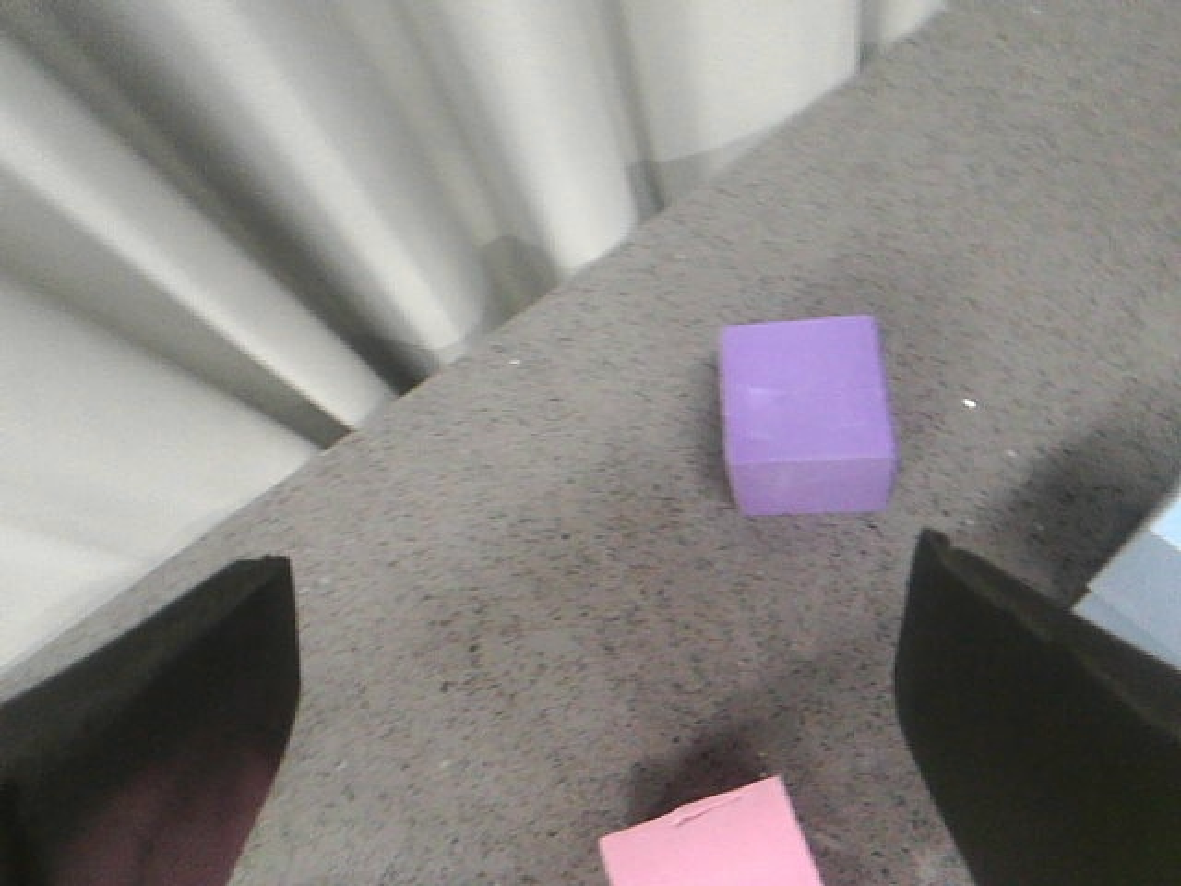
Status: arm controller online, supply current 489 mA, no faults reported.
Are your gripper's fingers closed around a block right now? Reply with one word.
No

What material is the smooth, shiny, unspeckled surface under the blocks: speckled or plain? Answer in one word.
Speckled

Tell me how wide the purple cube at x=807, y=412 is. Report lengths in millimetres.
60 mm

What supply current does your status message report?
The reported supply current is 489 mA.

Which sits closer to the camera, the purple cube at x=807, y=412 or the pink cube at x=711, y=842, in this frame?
the pink cube

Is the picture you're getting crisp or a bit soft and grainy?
The picture is a bit soft and grainy.

